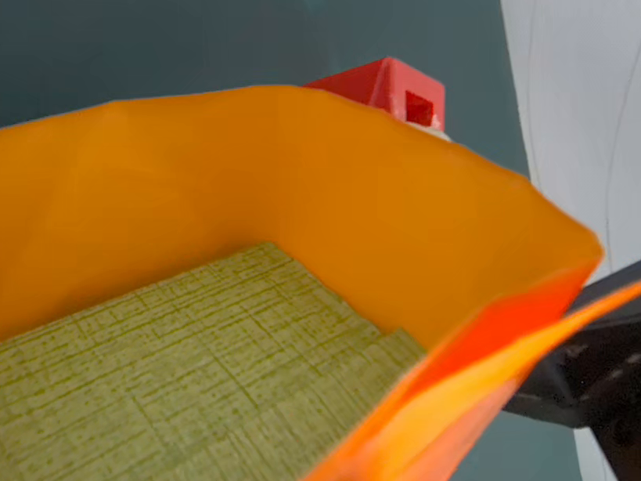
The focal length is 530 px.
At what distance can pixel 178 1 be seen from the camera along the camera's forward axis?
0.877 feet

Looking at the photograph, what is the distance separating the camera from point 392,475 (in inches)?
4.27

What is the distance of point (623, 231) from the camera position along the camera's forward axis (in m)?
0.649

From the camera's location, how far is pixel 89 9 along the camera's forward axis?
223 mm

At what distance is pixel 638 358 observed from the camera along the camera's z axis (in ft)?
0.620

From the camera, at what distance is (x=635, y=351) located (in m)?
0.186

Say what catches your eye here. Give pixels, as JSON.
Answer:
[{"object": "gift box", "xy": [132, 443]}]
